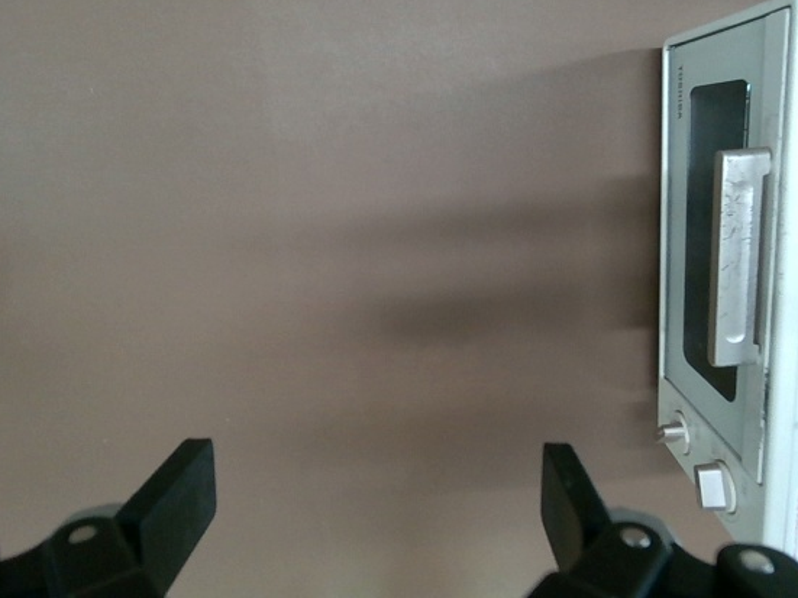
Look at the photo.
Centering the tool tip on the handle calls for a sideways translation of 20 centimeters to the right.
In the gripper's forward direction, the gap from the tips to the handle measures 19 centimeters.
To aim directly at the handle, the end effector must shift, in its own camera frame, up.
